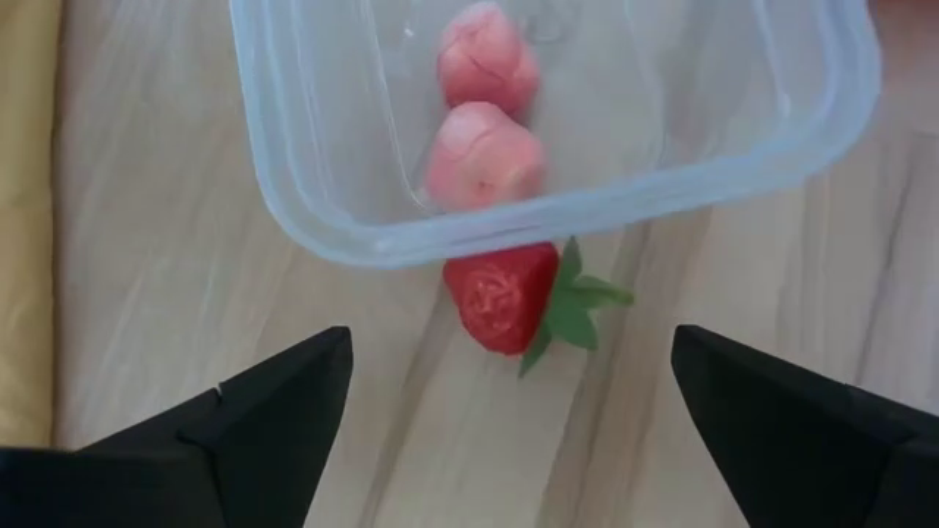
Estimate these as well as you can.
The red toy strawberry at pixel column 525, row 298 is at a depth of 11.3 centimetres.
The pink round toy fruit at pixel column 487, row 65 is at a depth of 12.2 centimetres.
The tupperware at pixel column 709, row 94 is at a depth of 14.5 centimetres.
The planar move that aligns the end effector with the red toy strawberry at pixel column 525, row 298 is 0.2 centimetres right and 1.0 centimetres up.
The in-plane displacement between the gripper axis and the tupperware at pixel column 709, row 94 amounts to 6.2 centimetres right and 5.6 centimetres up.
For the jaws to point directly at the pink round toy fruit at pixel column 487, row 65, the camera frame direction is up.
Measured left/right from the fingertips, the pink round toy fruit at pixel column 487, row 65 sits 0.7 centimetres left.
